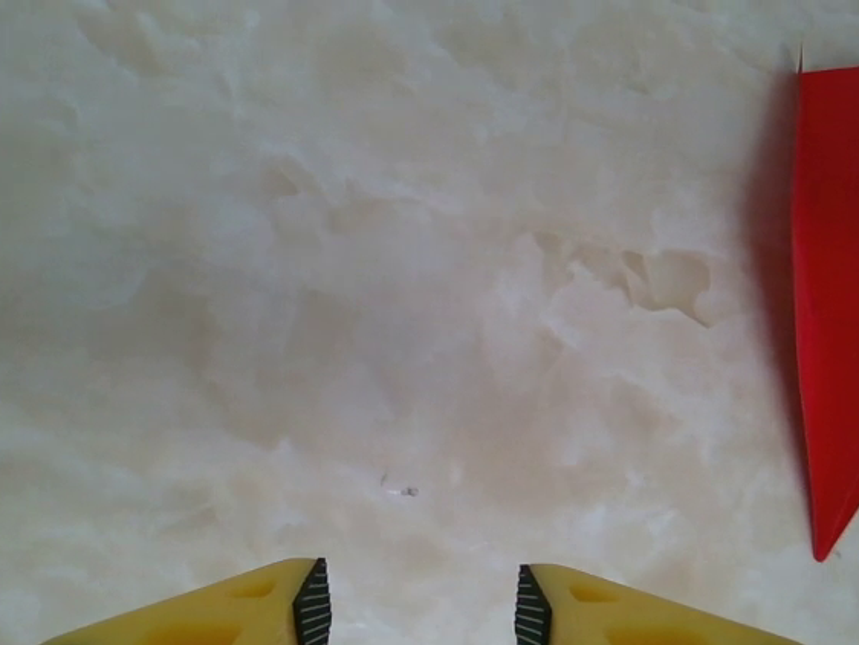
(1) How much should the hand move up or down, in its own frame, to line up with the red paper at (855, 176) (centimetres)? Just the number. Use signs: + is up.
Solution: 3.8
(2) How far laterally do the gripper fingers have to travel to be aligned with the red paper (centimetres)? Just the number. Use signs: + is left.
Solution: -17.3
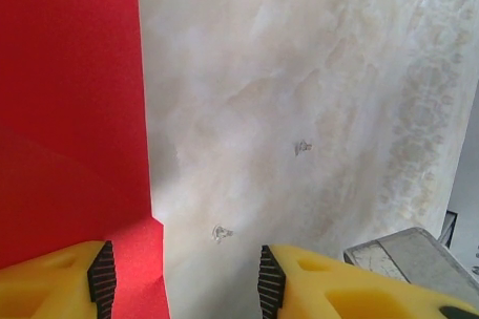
(3) How much should the hand move up or down, in its own frame, to line up with the red paper sheet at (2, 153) (centimetres)? Just the number. Positive means up.
Solution: 3.4
(4) How far laterally do the gripper fingers have to travel to be aligned with the red paper sheet (centimetres)? Just the number. Count left as positive.
Solution: 3.2
